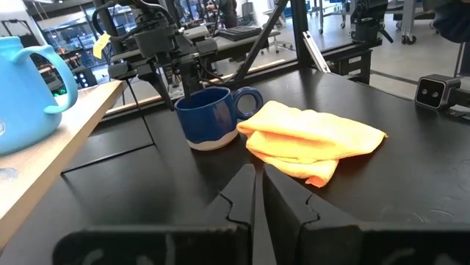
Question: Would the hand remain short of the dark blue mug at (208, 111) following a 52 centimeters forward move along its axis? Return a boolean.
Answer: false

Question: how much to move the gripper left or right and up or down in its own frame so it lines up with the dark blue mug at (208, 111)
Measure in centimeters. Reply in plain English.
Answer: To line the gripper up with the dark blue mug at (208, 111) in its own frame, it should move 5.8 centimeters left and 4.2 centimeters down.

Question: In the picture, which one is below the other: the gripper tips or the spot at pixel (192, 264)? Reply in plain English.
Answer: In the picture, the spot at pixel (192, 264) is below the gripper tips.

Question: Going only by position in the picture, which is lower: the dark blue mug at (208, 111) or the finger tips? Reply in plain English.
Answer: The finger tips are lower in the picture.

